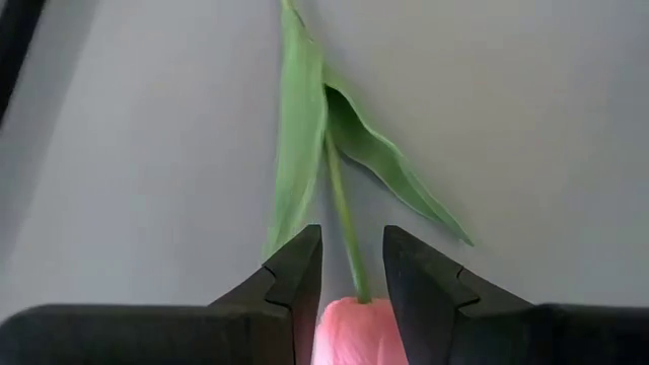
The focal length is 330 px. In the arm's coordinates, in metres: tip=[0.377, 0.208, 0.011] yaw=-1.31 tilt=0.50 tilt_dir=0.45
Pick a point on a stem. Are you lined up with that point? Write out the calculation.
Stem: pixel (359, 275)
Going straight down, the gripper lands at: (357, 241)
Offset right in the picture: about 0.000 m
Offset up in the picture: about -0.012 m
Picture right, in the arm's axes = (cos(yaw), sin(yaw)) = (cos(-1.31), sin(-1.31)) = (0.258, -0.966)
Picture up, in the arm's axes = (-sin(yaw), cos(yaw)) = (0.966, 0.258)
Move = offset right * picture right + offset up * picture up = 0.000 * (0.258, -0.966) + (-0.012) * (0.966, 0.258) = (-0.012, -0.003) m
Goal = tip + move = (0.377, 0.208) + (-0.012, -0.003) = (0.365, 0.205) m
Length of the move = sqrt((-0.012)^2 + (-0.003)^2) = 0.012 m
Lined up (within 0.02 m)? 0.012 < 0.02, so yes
